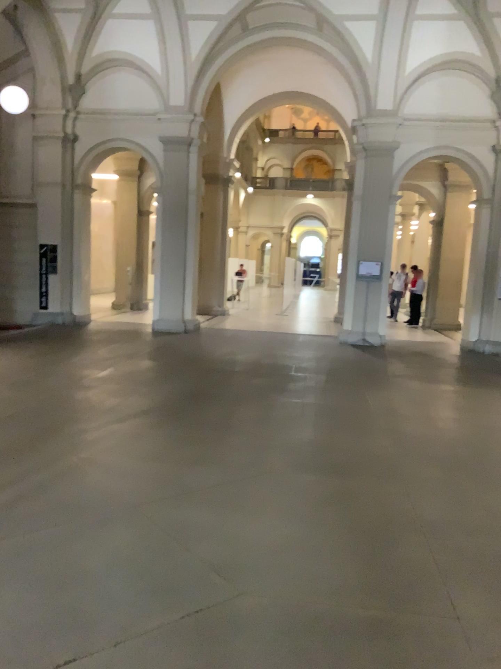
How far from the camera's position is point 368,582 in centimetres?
287

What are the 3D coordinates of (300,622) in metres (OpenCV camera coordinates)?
(0.23, 1.33, 2.53)

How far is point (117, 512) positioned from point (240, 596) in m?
1.13

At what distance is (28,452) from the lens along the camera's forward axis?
4.42 meters

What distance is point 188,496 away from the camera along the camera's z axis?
12.4ft

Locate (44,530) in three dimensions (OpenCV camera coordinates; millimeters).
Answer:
(-1179, 1167, 3225)

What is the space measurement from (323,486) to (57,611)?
2119mm

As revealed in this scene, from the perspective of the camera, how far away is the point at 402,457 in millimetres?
4793

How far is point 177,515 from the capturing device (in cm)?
351

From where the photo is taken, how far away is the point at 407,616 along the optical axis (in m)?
2.61

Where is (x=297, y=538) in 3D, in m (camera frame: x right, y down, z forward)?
(0.28, 1.24, 3.30)

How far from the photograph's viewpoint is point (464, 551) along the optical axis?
3.24 meters

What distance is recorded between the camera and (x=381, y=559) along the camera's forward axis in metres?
3.10

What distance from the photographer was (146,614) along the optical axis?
2.53 meters
